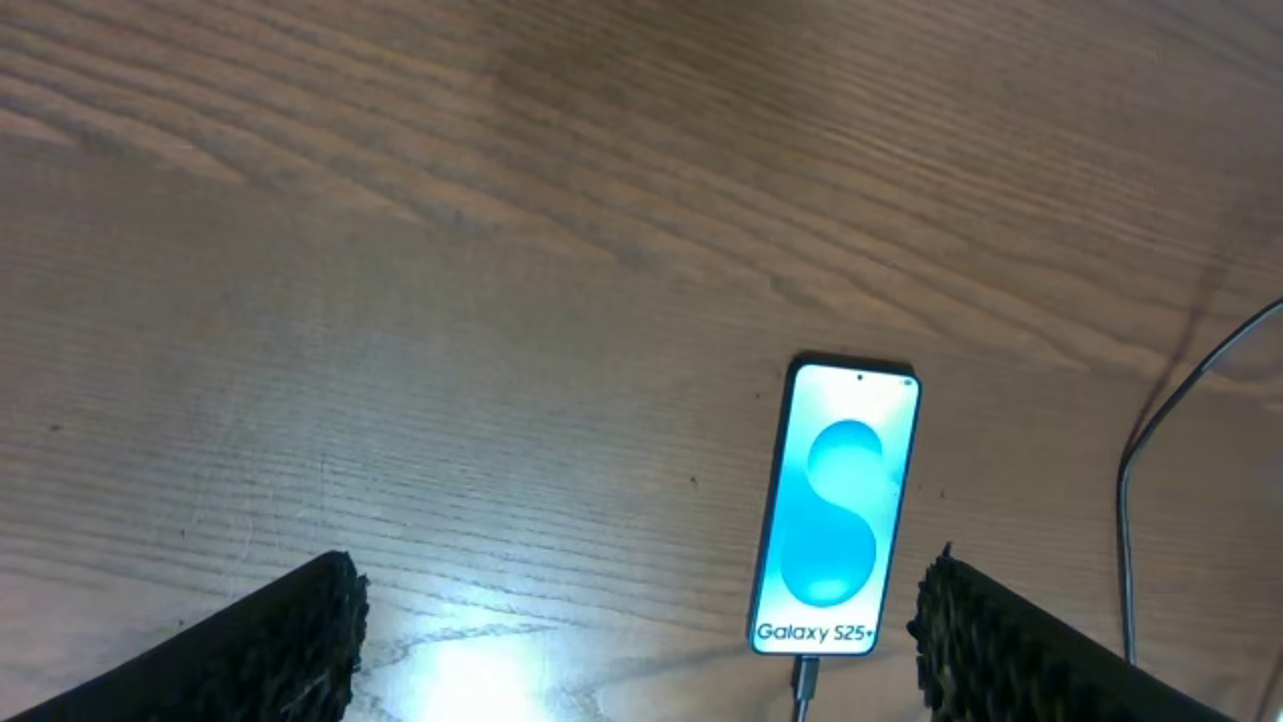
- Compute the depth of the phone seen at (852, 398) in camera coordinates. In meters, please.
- Estimated at 0.335 m.
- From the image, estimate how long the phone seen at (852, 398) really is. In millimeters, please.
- Somewhere around 160 mm.
